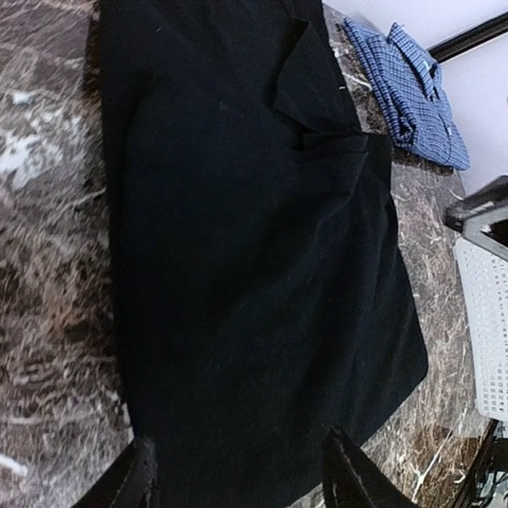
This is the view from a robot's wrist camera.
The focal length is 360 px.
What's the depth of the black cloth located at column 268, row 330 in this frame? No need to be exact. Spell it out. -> twenty centimetres
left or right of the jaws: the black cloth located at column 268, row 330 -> right
